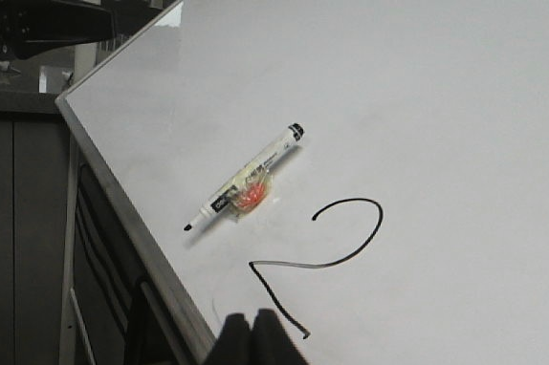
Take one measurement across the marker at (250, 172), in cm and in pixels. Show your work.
Physical span ≈ 13.9 cm
Edge pixels: (185, 231), (301, 127)
Span in pixels = √((301 - 185)² + (231 - 127)²) = 156 px
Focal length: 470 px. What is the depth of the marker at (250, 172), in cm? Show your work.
Distance = focal length × physical span / span in pixels = 470 × 13.9 / 156 = 41.9 cm
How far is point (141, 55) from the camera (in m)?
0.766
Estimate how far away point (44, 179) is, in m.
0.921
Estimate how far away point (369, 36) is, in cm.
47.4
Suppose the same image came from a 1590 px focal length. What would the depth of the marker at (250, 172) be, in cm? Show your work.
Distance = focal length × physical span / span in pixels = 1590 × 13.9 / 156 = 141.7 cm
